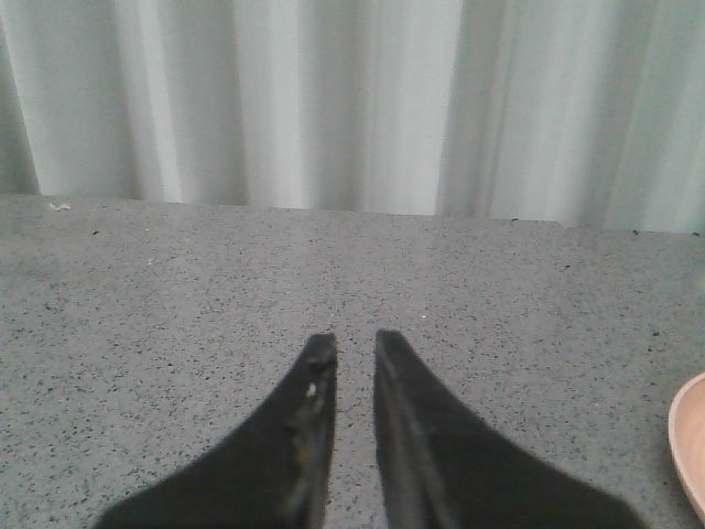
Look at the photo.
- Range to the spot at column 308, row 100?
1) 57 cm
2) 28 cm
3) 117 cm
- 1
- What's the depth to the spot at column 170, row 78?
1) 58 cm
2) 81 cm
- 1
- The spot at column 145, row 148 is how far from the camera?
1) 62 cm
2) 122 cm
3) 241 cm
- 1
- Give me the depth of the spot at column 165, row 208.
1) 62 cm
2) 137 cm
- 1
